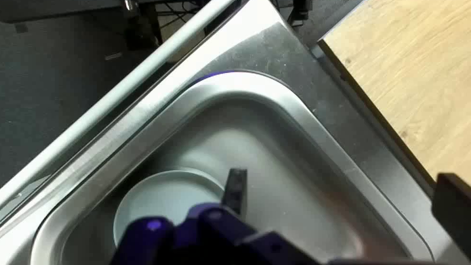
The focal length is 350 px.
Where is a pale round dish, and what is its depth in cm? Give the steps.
Pixel: (164, 198)
Opposite edges: (114, 217), (216, 181)
Size in the image = √((216 - 114)² + (217 - 181)²) = 108 px
Actual size ≈ 15.8 cm
Distance from the camera = focal length · actual size / size in the image = 350 · 15.8 / 108 = 51.2 cm
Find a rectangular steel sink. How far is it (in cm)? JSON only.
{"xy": [284, 193], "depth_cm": 60.1}
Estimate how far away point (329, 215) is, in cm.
61.8
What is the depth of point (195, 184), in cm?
56.9
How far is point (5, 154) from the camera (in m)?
1.17
